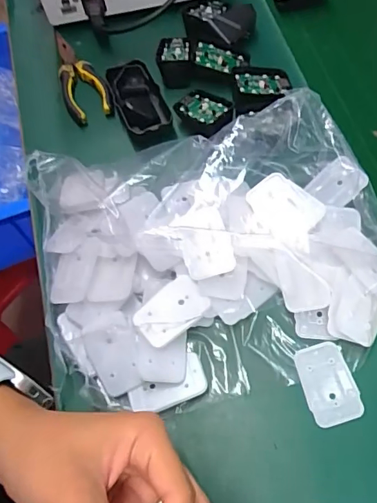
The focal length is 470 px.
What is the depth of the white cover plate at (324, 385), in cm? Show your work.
Edges: (315, 344), (342, 424)
Real size across the view ≈ 7.4 cm
Size in the image = sqrt((342 - 315)^2 + (424 - 344)^2) = 84 px
Distance = focal length * real size / size in the image = 470 * 7.4 / 84 = 41.4 cm
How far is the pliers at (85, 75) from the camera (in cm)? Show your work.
Edges: (55, 33), (88, 122)
Real size across the view ≈ 11.5 cm
Size in the image = sqrt((88 - 55)^2 + (122 - 33)^2) = 95 px
Distance = focal length * real size / size in the image = 470 * 11.5 / 95 = 56.9 cm
